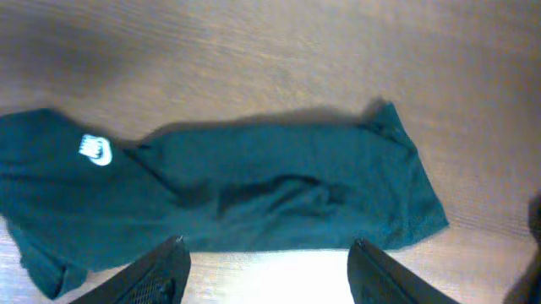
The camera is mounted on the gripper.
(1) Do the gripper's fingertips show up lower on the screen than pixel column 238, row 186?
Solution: Yes
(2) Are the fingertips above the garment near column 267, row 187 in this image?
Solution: No
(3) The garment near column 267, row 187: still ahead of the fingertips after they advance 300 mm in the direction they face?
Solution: No
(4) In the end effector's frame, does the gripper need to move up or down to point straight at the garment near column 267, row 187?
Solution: Down
